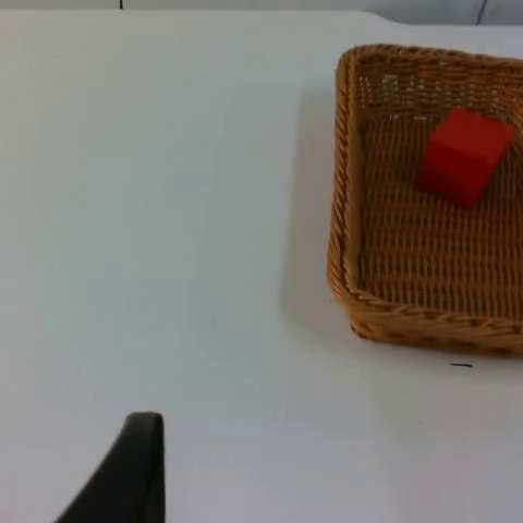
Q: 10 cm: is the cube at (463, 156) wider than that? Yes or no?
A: No.
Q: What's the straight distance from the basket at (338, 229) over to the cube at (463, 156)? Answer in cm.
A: Close to 12.3 cm.
